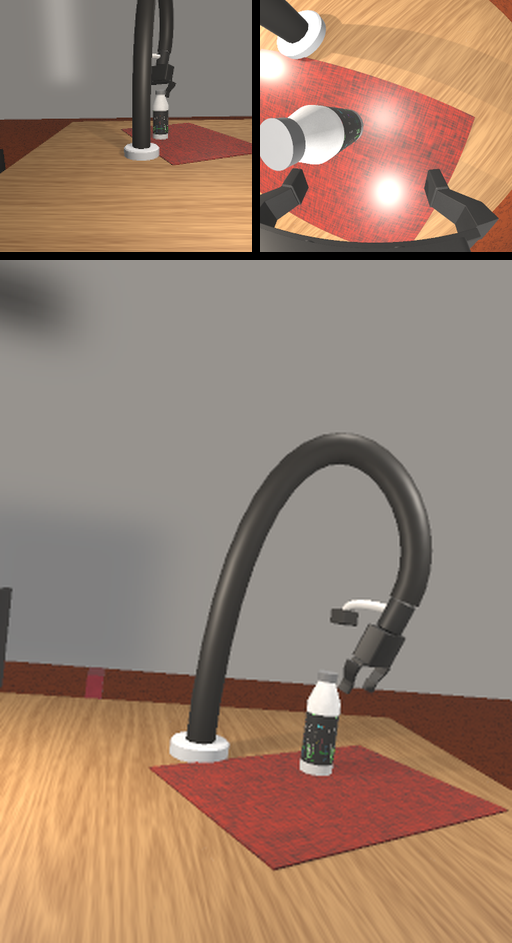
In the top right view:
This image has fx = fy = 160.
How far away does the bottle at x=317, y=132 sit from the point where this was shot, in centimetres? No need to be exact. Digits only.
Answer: 10
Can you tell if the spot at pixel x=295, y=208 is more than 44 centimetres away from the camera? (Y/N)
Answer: N
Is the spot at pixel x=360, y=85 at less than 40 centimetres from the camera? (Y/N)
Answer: Y
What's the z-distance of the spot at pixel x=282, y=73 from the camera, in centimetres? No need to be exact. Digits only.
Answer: 22
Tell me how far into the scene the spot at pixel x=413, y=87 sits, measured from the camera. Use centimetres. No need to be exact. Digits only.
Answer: 21
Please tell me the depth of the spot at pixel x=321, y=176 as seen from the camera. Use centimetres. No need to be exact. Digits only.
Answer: 23
